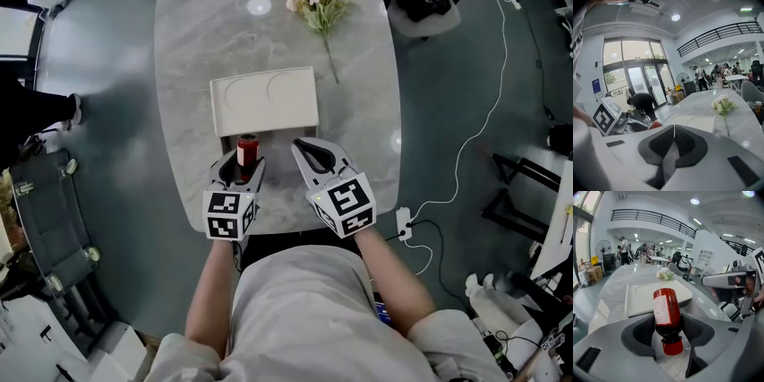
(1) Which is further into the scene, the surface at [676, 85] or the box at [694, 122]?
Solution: The surface at [676, 85].
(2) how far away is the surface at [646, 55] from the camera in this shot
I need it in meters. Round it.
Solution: ~2.7 m.
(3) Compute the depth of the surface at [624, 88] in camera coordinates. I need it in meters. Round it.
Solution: ~2.0 m.
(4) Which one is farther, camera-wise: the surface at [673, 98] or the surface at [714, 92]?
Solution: The surface at [673, 98].
